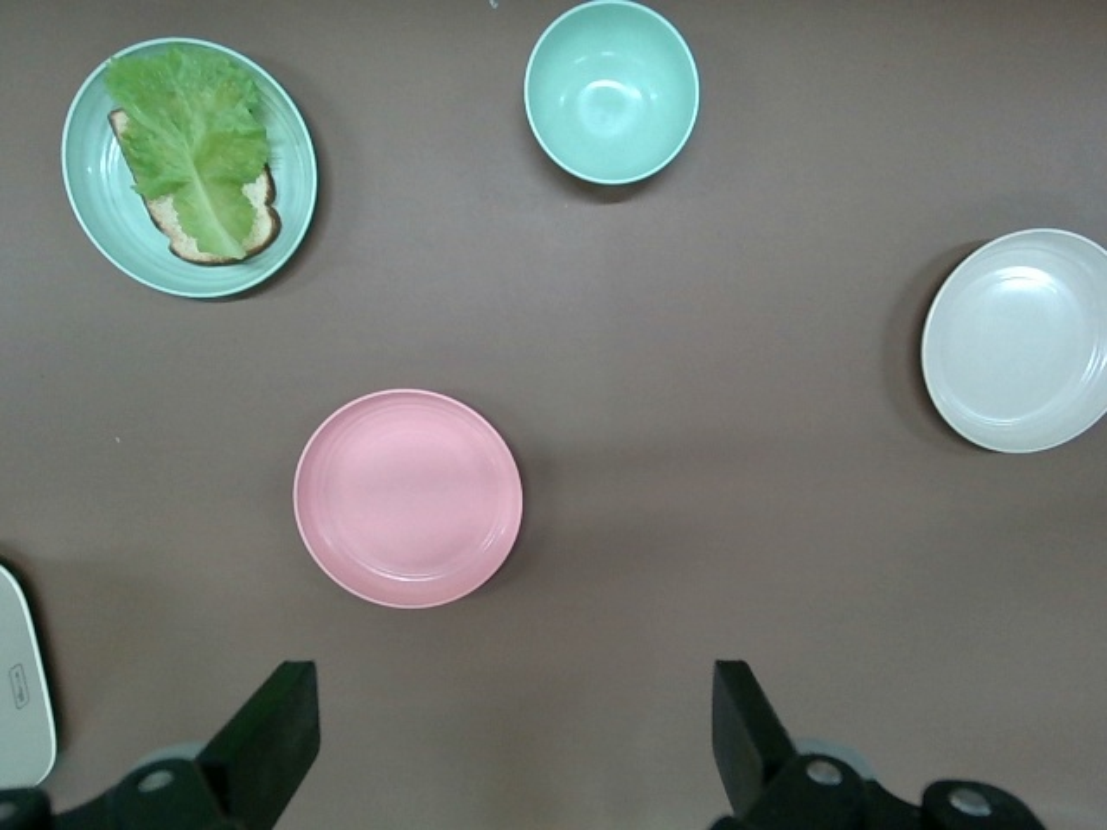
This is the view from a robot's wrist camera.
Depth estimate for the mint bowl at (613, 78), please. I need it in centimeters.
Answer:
about 54.9cm
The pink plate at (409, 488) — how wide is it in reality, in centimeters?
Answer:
about 19.7cm
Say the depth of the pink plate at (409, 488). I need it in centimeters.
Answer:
about 60.3cm
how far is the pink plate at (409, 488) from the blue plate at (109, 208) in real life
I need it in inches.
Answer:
about 13.4in
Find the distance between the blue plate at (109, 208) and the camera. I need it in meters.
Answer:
about 0.550m
